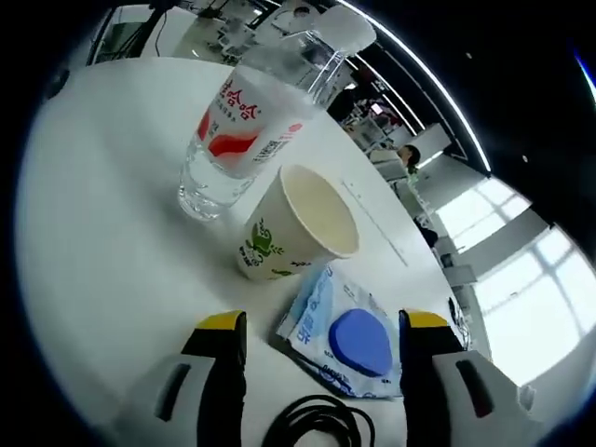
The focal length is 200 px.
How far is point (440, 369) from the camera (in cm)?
4.9
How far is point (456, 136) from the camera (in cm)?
379.5
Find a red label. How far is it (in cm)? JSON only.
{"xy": [237, 126], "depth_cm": 8.6}
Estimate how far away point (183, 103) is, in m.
0.183
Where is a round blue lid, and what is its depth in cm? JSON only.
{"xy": [346, 337], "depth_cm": 17.8}
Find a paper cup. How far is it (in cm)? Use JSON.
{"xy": [300, 223], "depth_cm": 10.2}
